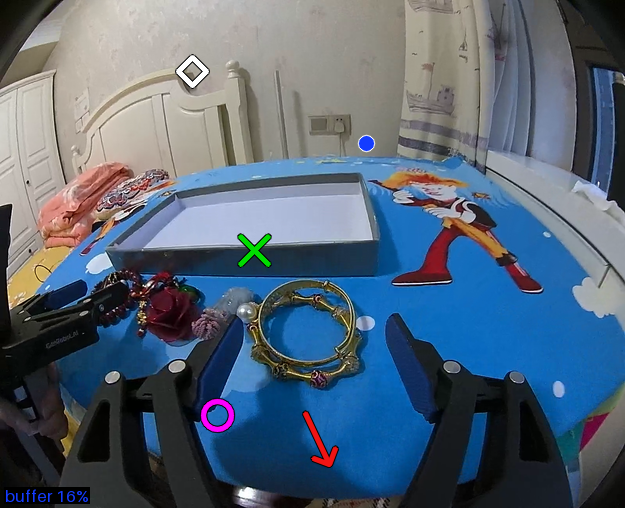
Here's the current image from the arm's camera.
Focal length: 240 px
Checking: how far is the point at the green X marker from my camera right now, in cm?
17.8cm.

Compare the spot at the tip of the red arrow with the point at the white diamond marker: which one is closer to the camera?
The spot at the tip of the red arrow.

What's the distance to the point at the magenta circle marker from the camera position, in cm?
10.1cm.

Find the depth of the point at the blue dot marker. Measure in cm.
91.9cm.

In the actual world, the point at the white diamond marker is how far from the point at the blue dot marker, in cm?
90.4cm.

